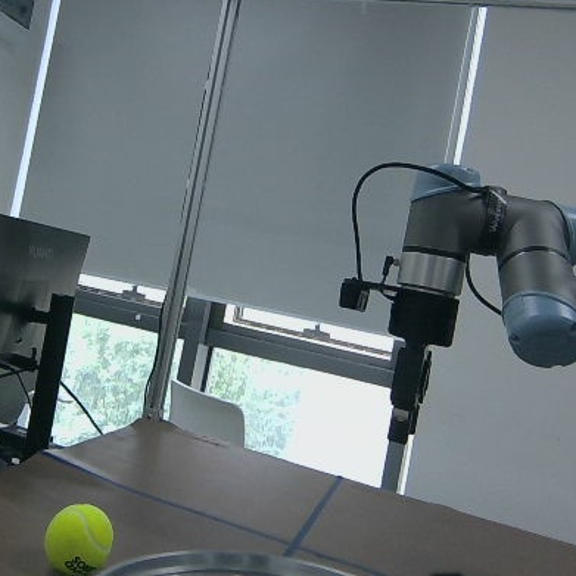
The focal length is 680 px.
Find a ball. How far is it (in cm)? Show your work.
Position in the image: (80, 532)
Edges: (44, 539), (112, 539)
Size in pixels = 112 - 44 = 68 px
Physical size ≈ 6.7 cm
Depth = focal length · physical size / size in pixels = 680 · 6.7 / 68 = 67.0 cm
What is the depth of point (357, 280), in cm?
86.4
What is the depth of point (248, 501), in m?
1.01
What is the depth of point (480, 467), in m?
2.20
